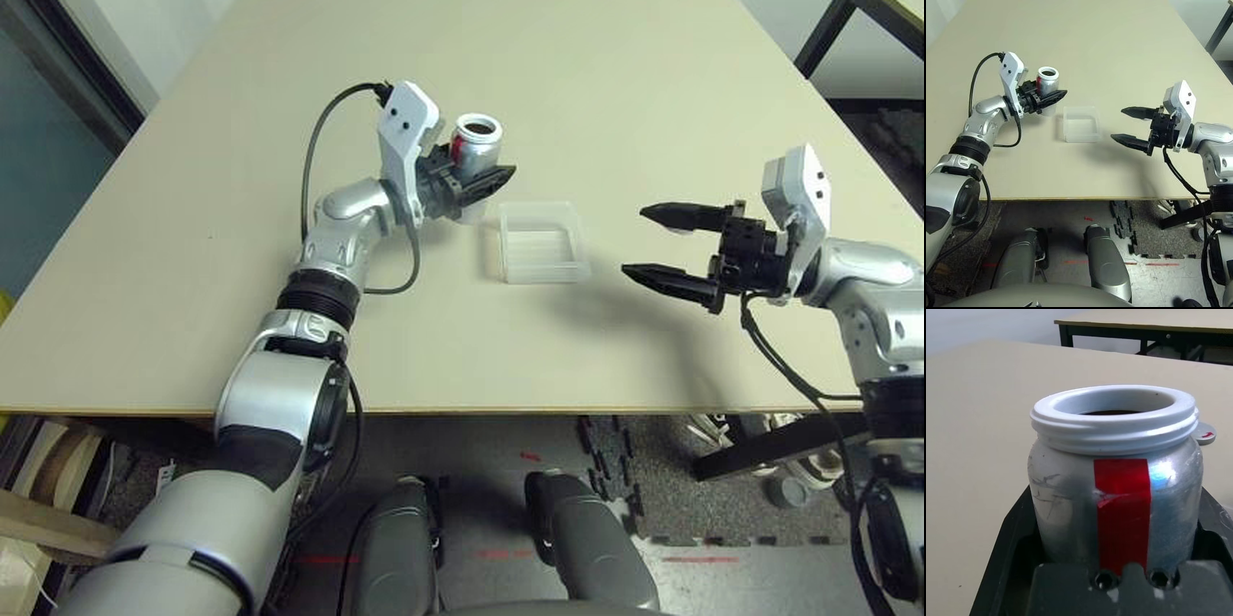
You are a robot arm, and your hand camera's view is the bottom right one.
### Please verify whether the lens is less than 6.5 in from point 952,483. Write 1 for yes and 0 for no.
0

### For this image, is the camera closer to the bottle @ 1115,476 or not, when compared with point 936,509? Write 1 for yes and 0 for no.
1

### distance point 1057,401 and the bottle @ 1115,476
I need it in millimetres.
37 mm

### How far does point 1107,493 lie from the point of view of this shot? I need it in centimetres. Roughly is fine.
6 cm

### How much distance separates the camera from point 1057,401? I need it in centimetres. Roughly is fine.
9 cm

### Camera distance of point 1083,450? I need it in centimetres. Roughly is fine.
6 cm

